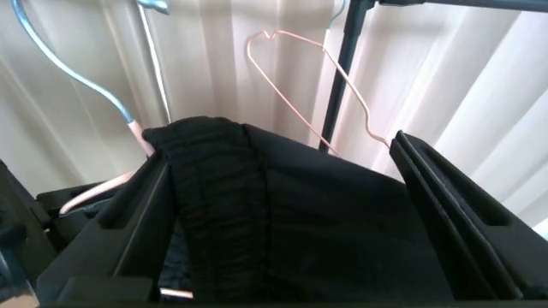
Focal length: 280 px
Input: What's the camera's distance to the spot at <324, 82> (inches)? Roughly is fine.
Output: The spot at <324, 82> sits about 27in away.
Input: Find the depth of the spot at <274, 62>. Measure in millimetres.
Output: That's 679mm.
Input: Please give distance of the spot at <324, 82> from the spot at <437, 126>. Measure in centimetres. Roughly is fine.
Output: It comes to 36cm.
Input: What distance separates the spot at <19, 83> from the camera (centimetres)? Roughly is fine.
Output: Somewhere near 74cm.
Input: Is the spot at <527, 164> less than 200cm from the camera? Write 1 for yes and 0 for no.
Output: 1
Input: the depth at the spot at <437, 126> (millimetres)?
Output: That's 760mm.
